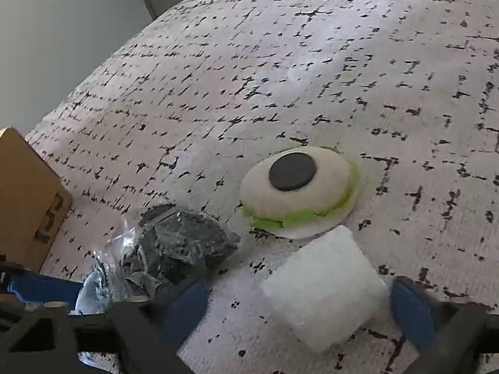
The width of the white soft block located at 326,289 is 1.7 inches.
